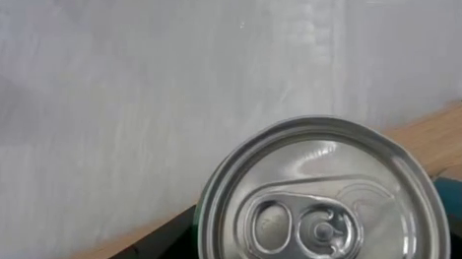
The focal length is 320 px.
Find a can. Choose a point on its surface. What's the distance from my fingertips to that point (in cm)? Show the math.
Where the fingertips would meet: at (310, 224), depth ~ 10.9 cm
Can: at (322, 225), depth ~ 7.8 cm
Forward = object depth - fingertip depth = 7.8 - 10.9 = -3.1 cm
Right of the fingertips ~ 0.0 cm
Down from the fingertips ~ -0.5 cm
Straight-line distance = sqrt(forward**2 + right**2 + down**2) = sqrt((-3.1)**2 + 0.0**2 + (-0.5)**2) = 3.1 cm
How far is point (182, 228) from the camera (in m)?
0.08
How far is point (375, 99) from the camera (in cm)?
27.2
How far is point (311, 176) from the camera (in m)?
0.08
